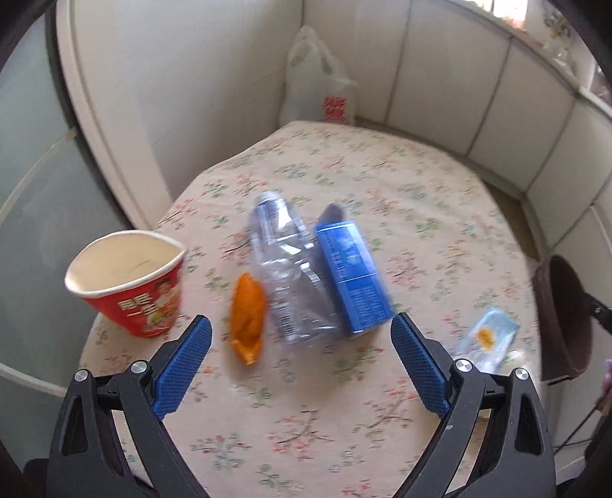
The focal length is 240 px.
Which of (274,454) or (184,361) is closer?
(184,361)

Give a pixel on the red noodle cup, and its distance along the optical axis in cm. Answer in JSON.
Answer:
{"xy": [130, 283], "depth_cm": 15.1}

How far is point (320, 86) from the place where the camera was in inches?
26.14

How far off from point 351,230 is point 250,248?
0.124m

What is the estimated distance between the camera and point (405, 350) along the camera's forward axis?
0.091m

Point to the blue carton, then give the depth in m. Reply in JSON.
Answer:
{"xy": [354, 277], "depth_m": 0.203}

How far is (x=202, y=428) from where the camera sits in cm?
16.5

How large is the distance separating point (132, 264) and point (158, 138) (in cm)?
28.4

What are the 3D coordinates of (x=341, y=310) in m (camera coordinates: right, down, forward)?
(0.033, 0.047, 0.192)

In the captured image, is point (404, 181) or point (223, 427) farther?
point (404, 181)

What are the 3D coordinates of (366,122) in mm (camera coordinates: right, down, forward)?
(290, -588, 913)

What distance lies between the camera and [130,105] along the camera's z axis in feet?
0.591

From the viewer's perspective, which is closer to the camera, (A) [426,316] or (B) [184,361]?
(B) [184,361]

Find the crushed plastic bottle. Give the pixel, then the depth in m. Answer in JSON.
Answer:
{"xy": [284, 264], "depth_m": 0.219}

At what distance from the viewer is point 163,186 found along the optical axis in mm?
300

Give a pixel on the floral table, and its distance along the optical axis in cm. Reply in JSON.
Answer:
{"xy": [401, 199], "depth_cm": 34.5}

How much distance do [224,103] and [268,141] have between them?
240mm

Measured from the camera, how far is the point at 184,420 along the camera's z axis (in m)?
0.167

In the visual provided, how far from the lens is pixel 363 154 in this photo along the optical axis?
412 millimetres

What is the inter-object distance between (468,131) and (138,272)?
1174 millimetres

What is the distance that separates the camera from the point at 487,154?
2.454 feet

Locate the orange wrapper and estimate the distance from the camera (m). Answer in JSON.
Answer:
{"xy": [249, 320], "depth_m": 0.209}
